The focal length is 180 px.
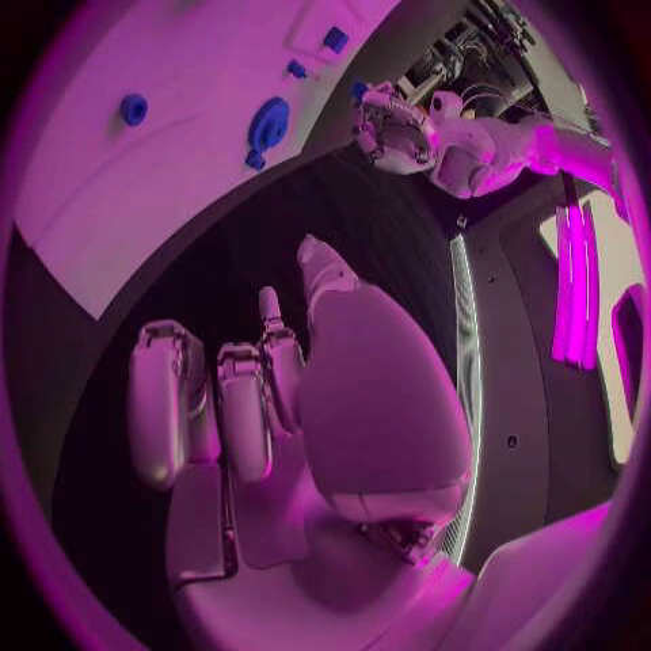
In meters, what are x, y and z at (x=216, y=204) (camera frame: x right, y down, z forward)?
(-0.158, -0.147, 0.229)

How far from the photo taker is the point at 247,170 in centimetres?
21.7

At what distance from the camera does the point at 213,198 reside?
0.646 feet

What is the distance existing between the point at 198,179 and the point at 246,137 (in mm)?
70

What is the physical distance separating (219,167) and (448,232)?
9.095 ft

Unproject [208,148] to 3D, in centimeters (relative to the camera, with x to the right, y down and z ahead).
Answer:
(-11.0, -13.9, 12.8)

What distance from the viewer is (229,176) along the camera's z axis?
194 mm

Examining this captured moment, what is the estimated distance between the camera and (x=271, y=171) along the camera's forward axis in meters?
0.316

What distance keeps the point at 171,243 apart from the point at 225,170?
0.105 meters

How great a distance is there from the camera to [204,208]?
0.206 meters

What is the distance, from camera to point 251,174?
23.4 centimetres

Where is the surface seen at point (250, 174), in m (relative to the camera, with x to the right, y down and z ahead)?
(-0.106, -0.184, 0.230)

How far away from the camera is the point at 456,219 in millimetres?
1871

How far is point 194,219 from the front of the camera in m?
0.205

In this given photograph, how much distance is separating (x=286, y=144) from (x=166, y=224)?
0.222 metres

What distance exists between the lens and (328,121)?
1.020ft
